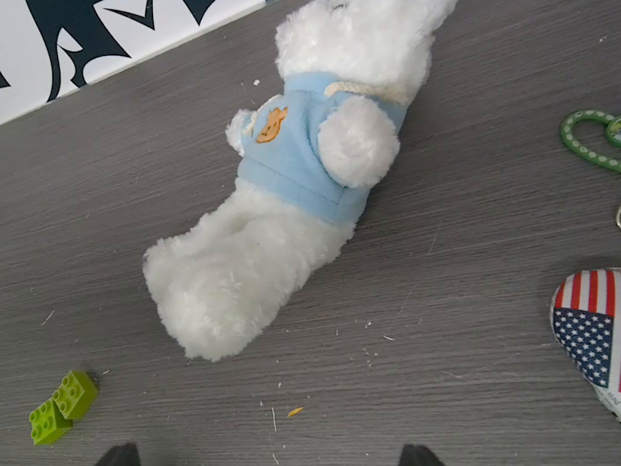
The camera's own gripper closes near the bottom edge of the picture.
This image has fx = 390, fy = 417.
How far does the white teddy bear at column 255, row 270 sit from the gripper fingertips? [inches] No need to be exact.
6 inches
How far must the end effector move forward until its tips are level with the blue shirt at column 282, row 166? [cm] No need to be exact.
21 centimeters
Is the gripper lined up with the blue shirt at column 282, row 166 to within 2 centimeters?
yes
